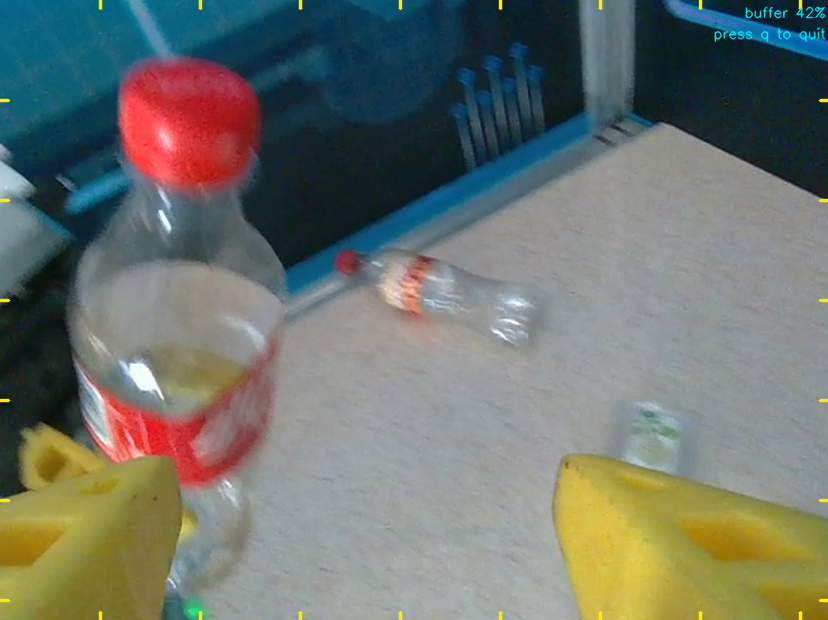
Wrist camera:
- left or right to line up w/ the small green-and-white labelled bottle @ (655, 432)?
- Right.
